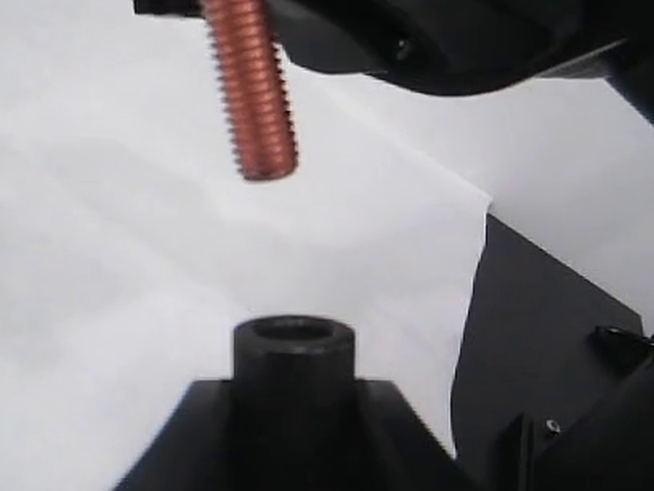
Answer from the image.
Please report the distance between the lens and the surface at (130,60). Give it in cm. Roughly 53.8 centimeters from the viewpoint.
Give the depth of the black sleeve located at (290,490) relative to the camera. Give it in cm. Roughly 10.5 centimeters from the viewpoint.
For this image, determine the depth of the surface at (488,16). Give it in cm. The depth is 13.0 centimeters.
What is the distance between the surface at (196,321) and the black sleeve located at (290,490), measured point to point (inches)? Roughly 10.6 inches.
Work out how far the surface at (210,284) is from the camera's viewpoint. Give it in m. Its depth is about 0.396 meters.
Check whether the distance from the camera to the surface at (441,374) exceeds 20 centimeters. yes
